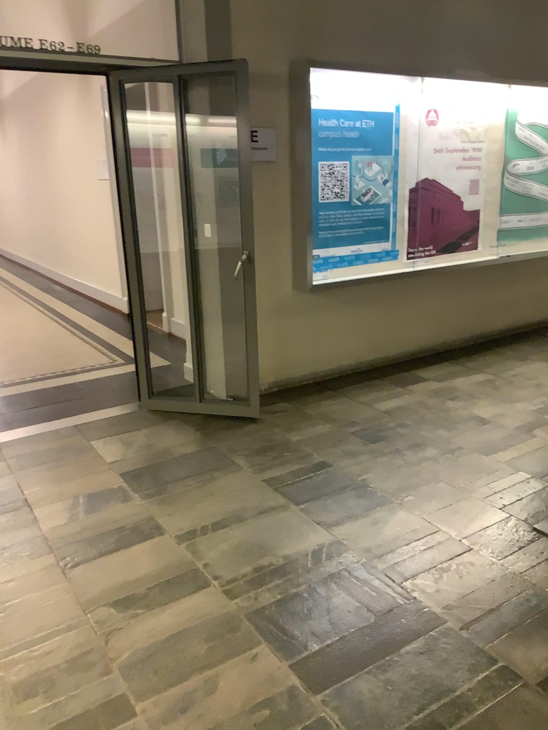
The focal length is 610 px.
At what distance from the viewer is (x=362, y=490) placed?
3.01 metres

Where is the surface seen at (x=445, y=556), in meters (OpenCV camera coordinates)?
(0.70, 0.81, 2.47)

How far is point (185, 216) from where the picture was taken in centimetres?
413

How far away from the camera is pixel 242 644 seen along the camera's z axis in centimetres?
202

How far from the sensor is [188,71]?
3.46 meters

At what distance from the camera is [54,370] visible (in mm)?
4898

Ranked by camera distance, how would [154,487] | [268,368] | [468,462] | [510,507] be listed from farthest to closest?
1. [268,368]
2. [468,462]
3. [154,487]
4. [510,507]

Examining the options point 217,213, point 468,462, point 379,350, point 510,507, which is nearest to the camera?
point 510,507

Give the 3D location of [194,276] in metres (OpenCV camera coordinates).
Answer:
(-0.55, -0.56, 4.27)

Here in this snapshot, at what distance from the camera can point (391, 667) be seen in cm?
192

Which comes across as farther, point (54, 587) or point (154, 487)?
point (154, 487)

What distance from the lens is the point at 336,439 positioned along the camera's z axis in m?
3.62

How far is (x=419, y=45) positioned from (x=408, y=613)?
404cm

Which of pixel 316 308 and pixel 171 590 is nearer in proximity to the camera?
pixel 171 590

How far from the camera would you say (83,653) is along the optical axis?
2.01 metres

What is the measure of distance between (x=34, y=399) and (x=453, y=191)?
3.58 m

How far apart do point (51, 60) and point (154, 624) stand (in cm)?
313

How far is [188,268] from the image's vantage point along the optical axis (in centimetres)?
424

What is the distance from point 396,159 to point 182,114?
1655 mm

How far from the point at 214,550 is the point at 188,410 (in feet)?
5.08

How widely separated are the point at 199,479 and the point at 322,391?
153 cm

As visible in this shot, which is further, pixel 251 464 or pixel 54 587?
pixel 251 464

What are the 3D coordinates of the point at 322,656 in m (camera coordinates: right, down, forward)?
(0.16, 0.97, 1.97)
